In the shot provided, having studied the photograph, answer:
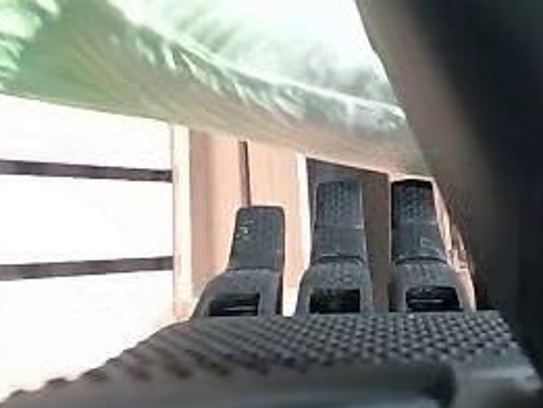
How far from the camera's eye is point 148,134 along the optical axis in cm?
54.7

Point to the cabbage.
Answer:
[159,15]

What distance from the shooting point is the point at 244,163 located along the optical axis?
0.530 meters

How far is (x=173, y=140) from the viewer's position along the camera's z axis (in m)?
0.559

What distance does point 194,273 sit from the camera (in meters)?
0.547
